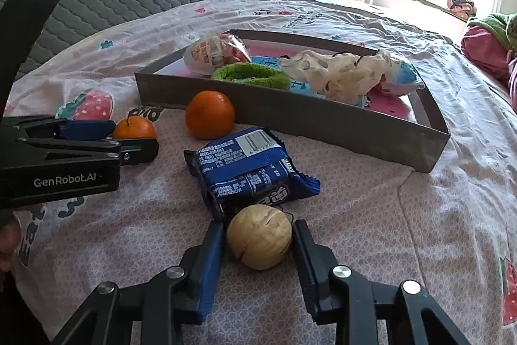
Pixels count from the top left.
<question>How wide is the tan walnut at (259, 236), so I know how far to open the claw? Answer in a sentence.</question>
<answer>The tan walnut at (259, 236) is approximately 1.2 inches in width.</answer>
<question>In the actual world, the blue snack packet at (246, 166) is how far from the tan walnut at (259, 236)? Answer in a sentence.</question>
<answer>The blue snack packet at (246, 166) and the tan walnut at (259, 236) are 1.7 inches apart.</answer>
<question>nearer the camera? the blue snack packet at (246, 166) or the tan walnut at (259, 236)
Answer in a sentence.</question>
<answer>Looking at the blue snack packet at (246, 166) and the tan walnut at (259, 236), the camera sits closer to the tan walnut.</answer>
